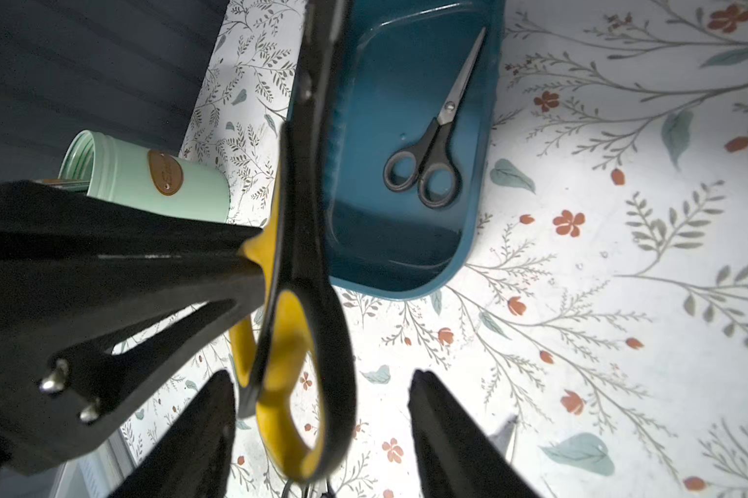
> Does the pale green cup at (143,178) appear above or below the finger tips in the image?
The pale green cup at (143,178) appears above the finger tips in the image.
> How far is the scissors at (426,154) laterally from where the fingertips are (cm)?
Maybe 8 centimetres right.
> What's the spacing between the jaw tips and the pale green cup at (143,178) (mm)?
I estimate 319 millimetres.
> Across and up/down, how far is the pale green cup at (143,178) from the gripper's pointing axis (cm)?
It's 19 centimetres left and 5 centimetres down in the gripper's frame.
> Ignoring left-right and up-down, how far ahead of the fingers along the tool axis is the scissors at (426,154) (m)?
Roughly 0.20 metres ahead of the tips.
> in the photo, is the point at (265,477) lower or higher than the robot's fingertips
The point at (265,477) is lower in the photo.
